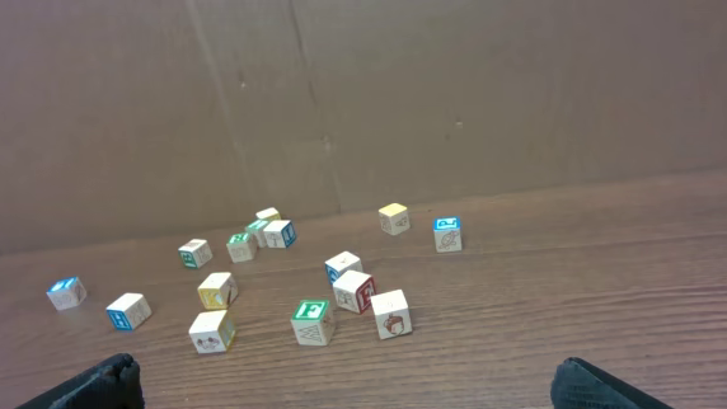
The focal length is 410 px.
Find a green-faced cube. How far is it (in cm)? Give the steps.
Position in the image: (314, 319)
Edges: (313, 300), (313, 344)
Apparent size = 344 - 300 = 44 px
Physical size ≈ 4.1 cm
Depth = focal length × physical size / apparent size = 410 × 4.1 / 44 = 38.2 cm
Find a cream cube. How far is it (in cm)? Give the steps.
Position in the image: (390, 309)
Edges: (386, 292), (397, 335)
Apparent size = √((397 - 386)² + (335 - 292)²) = 44 px
Physical size ≈ 4.0 cm
Depth = focal length × physical size / apparent size = 410 × 4.0 / 44 = 37.3 cm
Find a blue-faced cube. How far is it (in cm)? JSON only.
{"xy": [65, 292], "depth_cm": 54.9}
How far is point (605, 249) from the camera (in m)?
0.430
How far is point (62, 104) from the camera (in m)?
0.674
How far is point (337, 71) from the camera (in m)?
0.565
